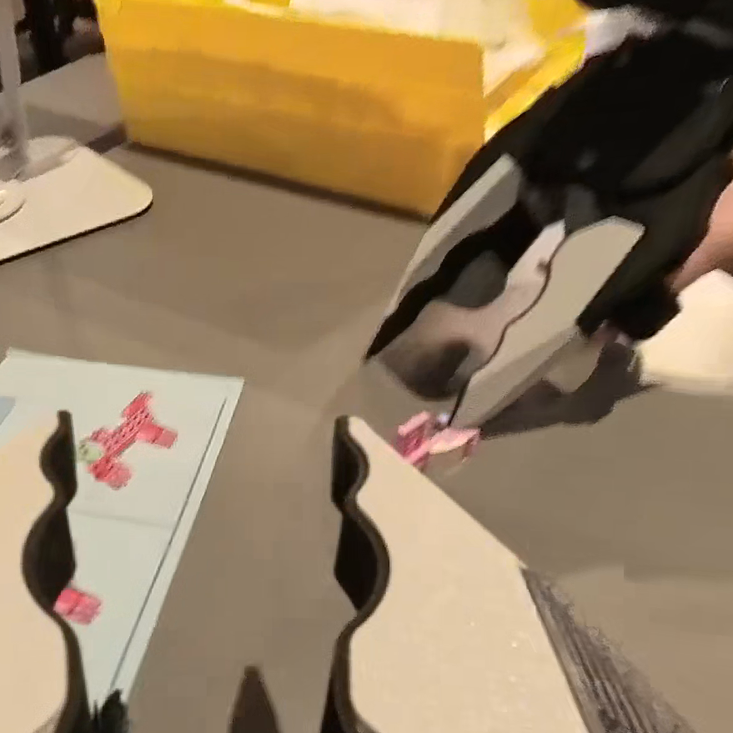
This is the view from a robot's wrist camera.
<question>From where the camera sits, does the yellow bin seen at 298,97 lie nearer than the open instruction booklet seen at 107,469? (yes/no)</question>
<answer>no</answer>
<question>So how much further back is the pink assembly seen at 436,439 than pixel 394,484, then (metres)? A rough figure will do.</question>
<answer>about 0.19m</answer>
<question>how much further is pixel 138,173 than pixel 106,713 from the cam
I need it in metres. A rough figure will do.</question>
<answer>about 0.32m</answer>
